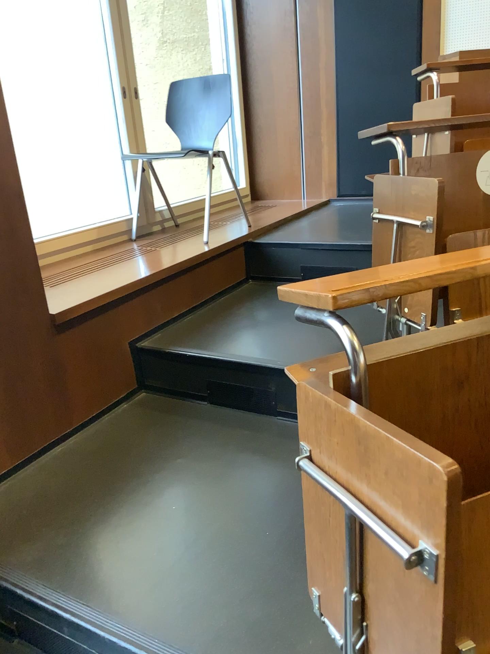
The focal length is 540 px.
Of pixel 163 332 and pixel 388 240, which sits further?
pixel 163 332

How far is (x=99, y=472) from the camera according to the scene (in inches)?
68.7

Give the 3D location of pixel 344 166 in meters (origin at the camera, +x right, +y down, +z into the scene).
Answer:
(0.72, -1.09, 3.87)

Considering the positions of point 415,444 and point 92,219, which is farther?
point 92,219

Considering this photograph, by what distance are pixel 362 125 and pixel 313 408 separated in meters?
3.36

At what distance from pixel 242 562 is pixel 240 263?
75.3 inches

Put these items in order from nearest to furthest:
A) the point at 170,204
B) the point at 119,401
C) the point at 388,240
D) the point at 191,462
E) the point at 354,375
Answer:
the point at 354,375, the point at 388,240, the point at 191,462, the point at 119,401, the point at 170,204

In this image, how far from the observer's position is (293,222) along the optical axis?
3480 mm

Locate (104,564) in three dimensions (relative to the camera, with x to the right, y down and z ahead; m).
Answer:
(-0.35, 0.61, 1.36)

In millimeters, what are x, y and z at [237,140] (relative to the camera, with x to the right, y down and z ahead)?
(-50, -1369, 4156)

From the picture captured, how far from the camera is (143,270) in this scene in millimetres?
2332

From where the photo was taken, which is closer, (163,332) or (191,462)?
(191,462)

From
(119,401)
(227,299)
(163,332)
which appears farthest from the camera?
(227,299)

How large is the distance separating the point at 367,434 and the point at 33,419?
147cm

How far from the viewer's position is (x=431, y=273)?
2.77 feet

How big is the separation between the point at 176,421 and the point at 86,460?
0.36 m

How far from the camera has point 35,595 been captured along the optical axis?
1301 mm

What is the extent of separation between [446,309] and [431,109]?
1443mm

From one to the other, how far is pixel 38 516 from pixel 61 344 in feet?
1.97

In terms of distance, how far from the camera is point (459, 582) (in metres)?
0.68

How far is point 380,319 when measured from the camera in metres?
2.00

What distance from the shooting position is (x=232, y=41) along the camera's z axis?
3896 millimetres

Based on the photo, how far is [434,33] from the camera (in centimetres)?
333
